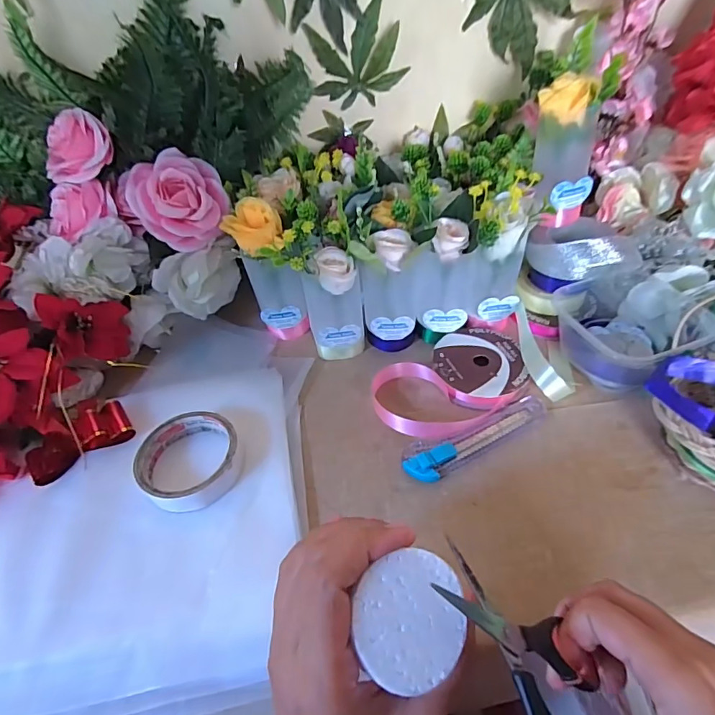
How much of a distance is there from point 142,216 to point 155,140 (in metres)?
0.082

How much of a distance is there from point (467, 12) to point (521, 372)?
382mm

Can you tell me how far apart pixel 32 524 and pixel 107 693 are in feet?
0.528

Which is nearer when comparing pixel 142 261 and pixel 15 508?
pixel 15 508

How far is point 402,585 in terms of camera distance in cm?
19.1

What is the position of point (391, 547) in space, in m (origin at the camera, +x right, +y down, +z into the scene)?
(0.014, 0.080, 0.193)

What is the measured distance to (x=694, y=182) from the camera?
0.450m

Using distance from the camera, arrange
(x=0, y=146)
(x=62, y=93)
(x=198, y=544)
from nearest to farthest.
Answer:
(x=198, y=544), (x=62, y=93), (x=0, y=146)

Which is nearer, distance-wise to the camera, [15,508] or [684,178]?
[15,508]

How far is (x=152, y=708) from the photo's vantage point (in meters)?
0.294

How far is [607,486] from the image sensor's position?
370 millimetres

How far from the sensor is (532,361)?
0.426 meters

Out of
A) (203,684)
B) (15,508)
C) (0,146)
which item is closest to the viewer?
(203,684)

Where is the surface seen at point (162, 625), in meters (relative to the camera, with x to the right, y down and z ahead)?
(-0.134, 0.185, 0.318)

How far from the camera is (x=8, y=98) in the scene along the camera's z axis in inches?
18.24

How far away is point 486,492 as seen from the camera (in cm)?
37.9

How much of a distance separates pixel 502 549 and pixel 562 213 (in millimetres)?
346

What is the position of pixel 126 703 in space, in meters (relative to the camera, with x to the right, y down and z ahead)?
(-0.148, 0.221, 0.295)

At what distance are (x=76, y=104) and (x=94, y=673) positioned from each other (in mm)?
491

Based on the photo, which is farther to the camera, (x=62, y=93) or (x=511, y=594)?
(x=62, y=93)

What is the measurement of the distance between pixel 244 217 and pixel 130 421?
0.228 metres

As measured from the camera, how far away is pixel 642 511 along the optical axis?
35.4 cm

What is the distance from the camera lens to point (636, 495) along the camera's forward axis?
0.363 metres
